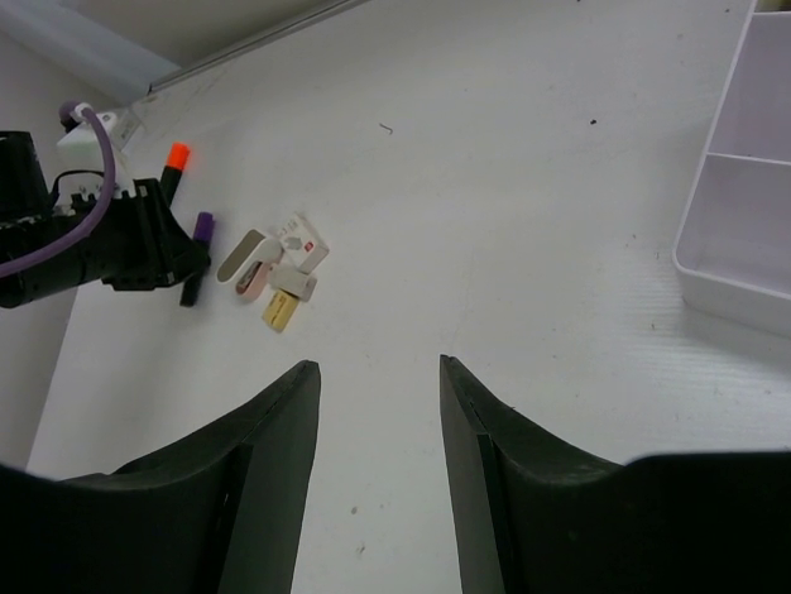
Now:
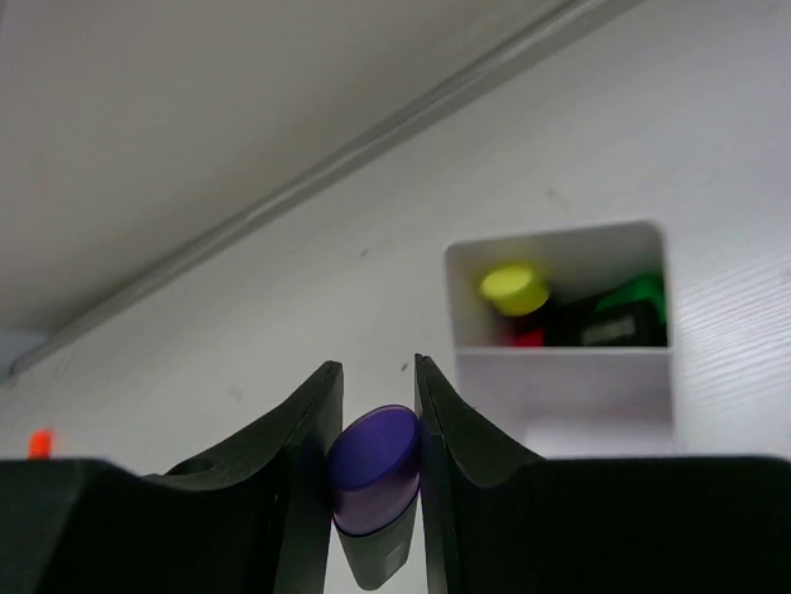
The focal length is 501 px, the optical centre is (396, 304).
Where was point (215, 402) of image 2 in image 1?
[362, 134]
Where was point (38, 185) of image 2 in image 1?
out of view
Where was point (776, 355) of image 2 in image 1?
out of view
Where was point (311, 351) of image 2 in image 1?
[485, 95]
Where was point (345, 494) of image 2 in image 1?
moved
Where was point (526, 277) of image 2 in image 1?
out of view
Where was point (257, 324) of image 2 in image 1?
[427, 63]
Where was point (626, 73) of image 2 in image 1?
out of view
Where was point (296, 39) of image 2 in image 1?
out of view
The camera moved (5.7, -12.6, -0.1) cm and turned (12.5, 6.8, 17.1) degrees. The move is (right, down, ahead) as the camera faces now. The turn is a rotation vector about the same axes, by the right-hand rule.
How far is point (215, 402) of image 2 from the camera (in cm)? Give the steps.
In image 1: (362, 134)
Lens distortion: small
With the camera's turn undone = (362, 134) rotated by (-12.5, -6.8, -17.1) degrees = (273, 271)
Disparity in y = 271 - 402 = -131 px
Pixels from centre = 271 - 304 = -33 px
Depth = (focal length * move down - pixels from centre * move ahead) / disparity = (501 * (-12.6) - (-33) * (-0.1)) / (-131) = (-6312.6 - 3.3) / (-131) = -6315.9 / (-131) = 48.2 cm
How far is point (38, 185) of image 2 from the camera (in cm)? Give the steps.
In image 1: out of view, so can't triangulate
Depth ≈ 46.5 cm
